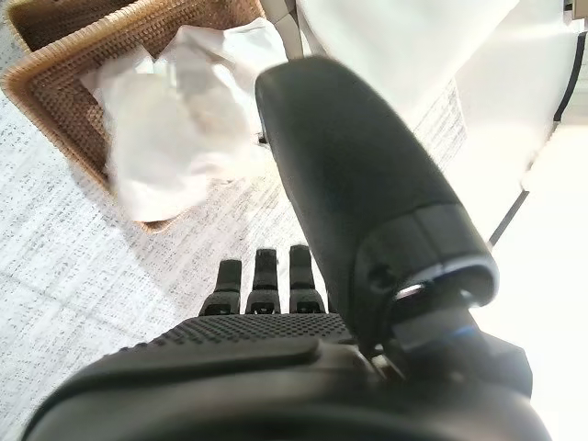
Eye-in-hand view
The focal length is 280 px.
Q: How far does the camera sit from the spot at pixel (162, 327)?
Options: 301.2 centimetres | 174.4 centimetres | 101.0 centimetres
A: 101.0 centimetres
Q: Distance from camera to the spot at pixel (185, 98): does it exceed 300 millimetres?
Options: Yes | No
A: Yes
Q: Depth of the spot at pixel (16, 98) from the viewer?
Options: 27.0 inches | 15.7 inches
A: 15.7 inches
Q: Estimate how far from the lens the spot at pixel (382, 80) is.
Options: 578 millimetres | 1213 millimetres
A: 578 millimetres
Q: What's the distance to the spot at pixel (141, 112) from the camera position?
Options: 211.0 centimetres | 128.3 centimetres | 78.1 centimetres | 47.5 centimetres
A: 47.5 centimetres
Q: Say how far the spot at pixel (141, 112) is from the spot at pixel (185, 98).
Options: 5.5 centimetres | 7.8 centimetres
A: 7.8 centimetres
